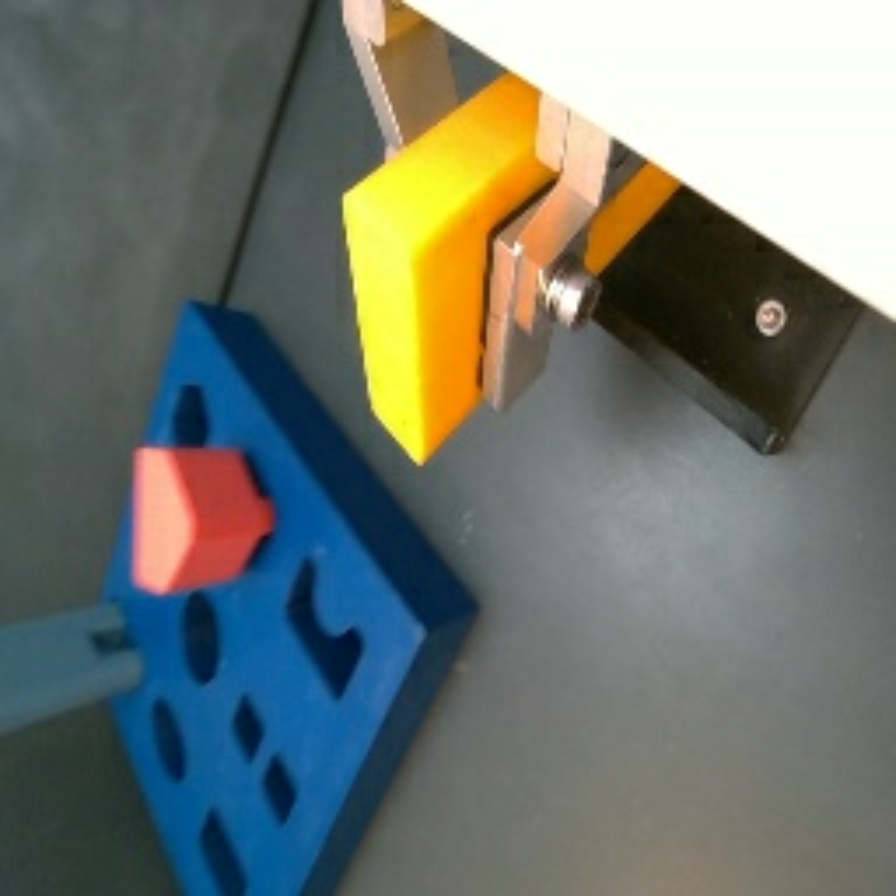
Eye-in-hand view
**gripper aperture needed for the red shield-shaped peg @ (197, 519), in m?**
Around 0.069 metres

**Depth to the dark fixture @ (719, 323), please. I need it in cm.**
Around 21.3 centimetres

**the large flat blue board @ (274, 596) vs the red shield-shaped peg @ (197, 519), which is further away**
The large flat blue board

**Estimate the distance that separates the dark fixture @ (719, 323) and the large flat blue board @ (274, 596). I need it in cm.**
Around 23.5 centimetres

